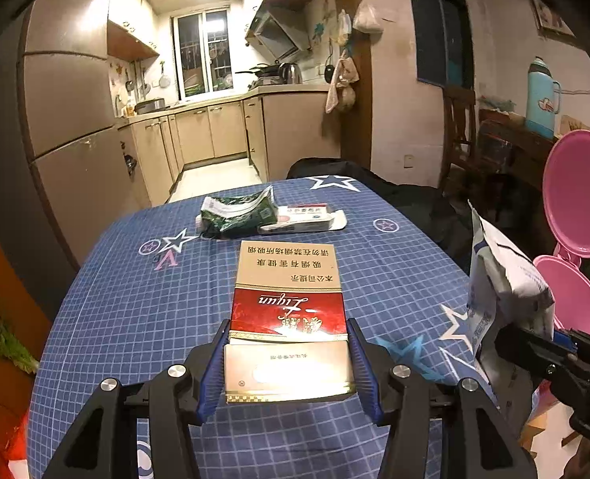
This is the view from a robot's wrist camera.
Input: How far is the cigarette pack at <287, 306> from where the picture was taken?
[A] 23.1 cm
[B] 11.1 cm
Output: B
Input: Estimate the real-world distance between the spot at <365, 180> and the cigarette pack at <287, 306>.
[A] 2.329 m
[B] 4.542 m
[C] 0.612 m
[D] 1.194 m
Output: D
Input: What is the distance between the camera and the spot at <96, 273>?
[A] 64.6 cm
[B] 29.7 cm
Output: B
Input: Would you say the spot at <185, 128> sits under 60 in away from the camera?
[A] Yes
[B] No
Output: B
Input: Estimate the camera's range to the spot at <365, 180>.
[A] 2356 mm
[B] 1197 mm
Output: B
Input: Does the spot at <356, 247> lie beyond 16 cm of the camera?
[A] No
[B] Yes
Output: B
